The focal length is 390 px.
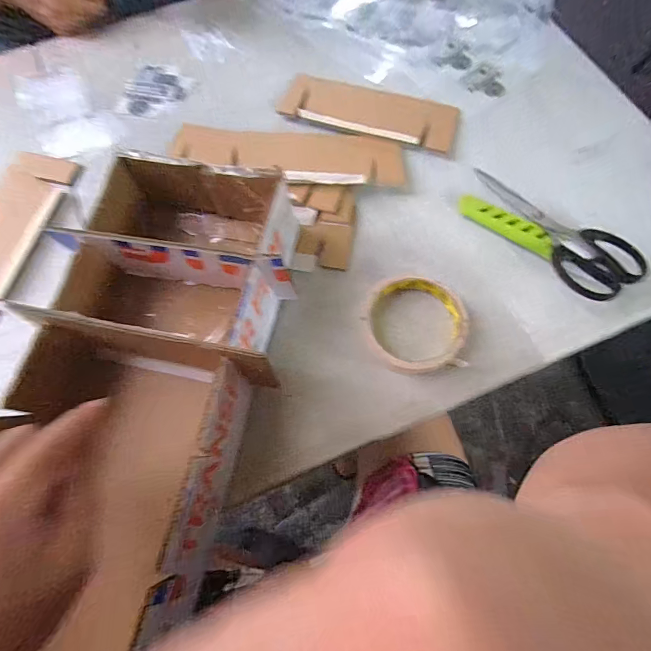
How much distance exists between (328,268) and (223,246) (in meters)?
0.105

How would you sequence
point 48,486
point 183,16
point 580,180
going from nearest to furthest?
point 48,486 → point 580,180 → point 183,16

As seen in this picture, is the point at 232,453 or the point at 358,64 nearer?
the point at 232,453

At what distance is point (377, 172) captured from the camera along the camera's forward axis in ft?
1.352

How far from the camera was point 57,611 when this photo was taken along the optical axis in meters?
0.195

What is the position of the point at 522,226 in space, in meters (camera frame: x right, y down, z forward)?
(0.192, -0.096, 0.377)

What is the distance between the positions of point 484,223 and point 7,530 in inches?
16.66

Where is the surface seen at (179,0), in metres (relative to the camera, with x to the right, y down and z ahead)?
(-0.197, -0.439, 0.522)

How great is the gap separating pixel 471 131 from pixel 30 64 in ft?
1.805

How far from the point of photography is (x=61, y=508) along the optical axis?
8.38 inches

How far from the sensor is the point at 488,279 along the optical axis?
373 mm

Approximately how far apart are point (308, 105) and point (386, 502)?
0.492 meters

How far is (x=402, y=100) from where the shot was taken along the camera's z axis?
44.8 centimetres

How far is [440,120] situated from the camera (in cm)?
44.4

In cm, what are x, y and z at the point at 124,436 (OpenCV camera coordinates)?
(-17.4, 9.6, 33.5)

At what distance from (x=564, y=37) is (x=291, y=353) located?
53.6 centimetres

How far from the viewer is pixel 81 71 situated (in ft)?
1.608

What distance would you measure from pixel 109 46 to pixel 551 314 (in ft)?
2.029

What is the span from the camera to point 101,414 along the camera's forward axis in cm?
26.7

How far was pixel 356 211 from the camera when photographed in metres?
0.396

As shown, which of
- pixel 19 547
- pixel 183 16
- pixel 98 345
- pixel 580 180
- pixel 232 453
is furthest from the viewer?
pixel 183 16

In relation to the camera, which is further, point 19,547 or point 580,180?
point 580,180

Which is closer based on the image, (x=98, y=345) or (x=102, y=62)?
(x=98, y=345)
